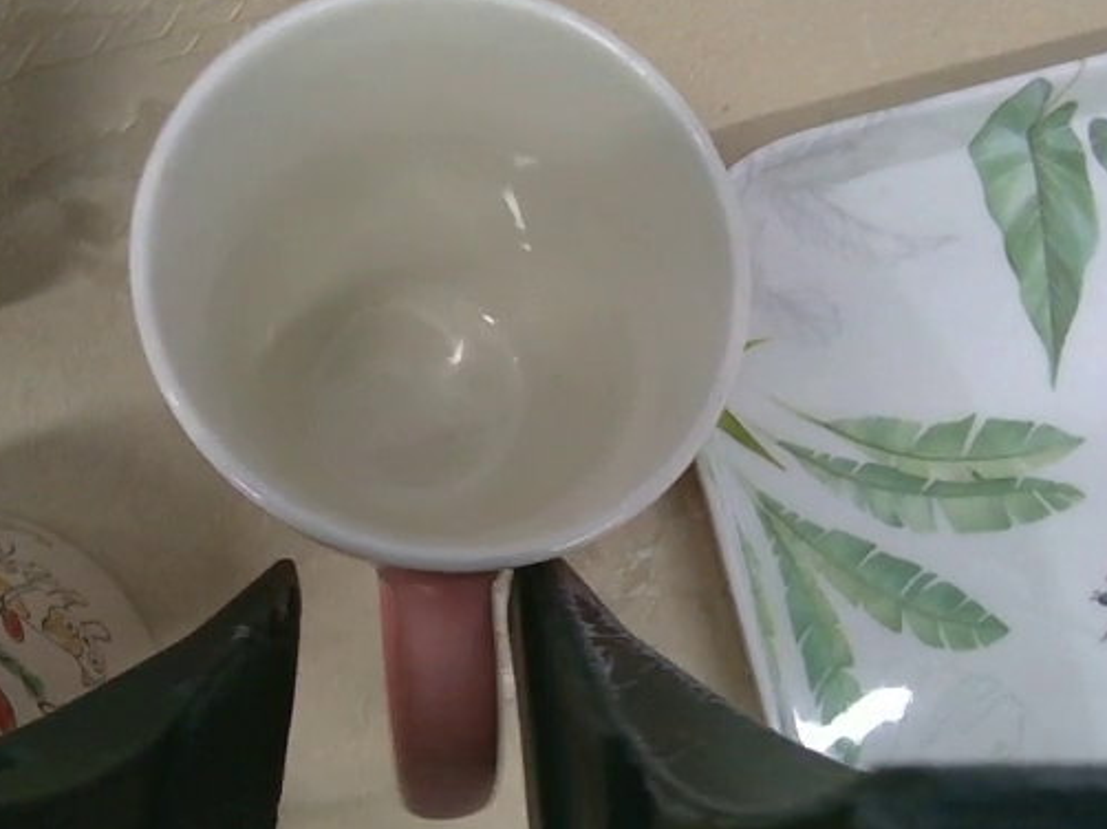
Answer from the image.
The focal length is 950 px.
Q: In the real world, how wide is the salmon mug seen at <437, 239>? (Unit: centimetres) Reply in plain English.
A: Best guess: 7.7 centimeters.
Q: Work out how far the leaf-printed tray seen at <1048, 459> is from the salmon mug seen at <437, 239>. (Unit: centimetres) Reply in plain English.
A: My estimate is 17.7 centimeters.
Q: What's the depth to the leaf-printed tray seen at <1048, 459>? (Unit: centimetres) Reply in plain English.
A: The camera is 23.9 centimeters from the leaf-printed tray seen at <1048, 459>.
